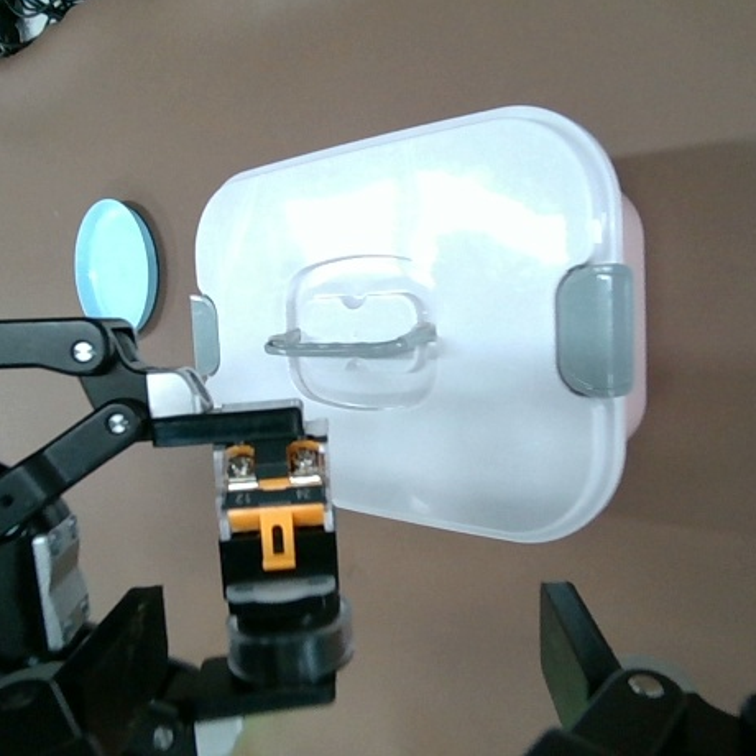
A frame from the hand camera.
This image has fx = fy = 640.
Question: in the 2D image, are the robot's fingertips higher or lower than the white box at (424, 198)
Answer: lower

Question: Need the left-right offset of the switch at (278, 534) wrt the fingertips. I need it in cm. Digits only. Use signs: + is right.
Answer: -2.4

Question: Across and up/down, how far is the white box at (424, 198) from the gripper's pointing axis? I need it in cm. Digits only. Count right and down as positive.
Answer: (3.0, -13.1)

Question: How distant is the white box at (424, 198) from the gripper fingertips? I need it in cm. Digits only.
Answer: 25.6

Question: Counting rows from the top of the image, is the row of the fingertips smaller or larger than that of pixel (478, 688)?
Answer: smaller

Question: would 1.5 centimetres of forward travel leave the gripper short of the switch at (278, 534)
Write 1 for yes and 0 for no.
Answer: 1

